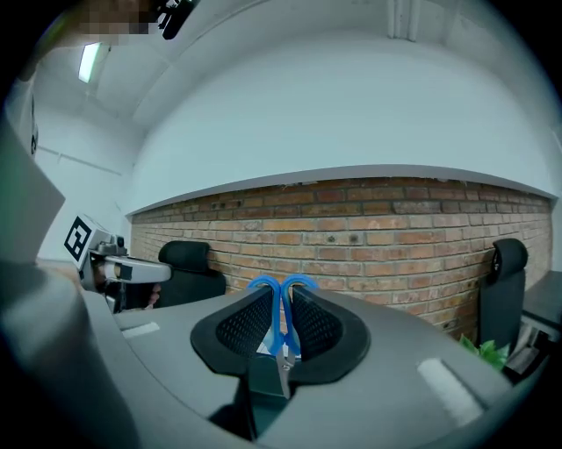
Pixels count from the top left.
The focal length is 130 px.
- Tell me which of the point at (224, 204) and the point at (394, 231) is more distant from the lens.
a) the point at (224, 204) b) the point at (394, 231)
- a
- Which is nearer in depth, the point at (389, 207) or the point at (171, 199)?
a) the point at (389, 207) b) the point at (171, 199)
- a
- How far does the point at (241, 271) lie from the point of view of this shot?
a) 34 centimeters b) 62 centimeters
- b
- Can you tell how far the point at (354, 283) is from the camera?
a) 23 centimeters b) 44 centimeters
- b
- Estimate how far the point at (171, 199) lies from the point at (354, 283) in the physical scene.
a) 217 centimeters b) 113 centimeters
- b
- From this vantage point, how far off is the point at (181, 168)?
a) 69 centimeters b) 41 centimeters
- a
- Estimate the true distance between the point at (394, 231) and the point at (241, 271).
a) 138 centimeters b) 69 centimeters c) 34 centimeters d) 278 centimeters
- b
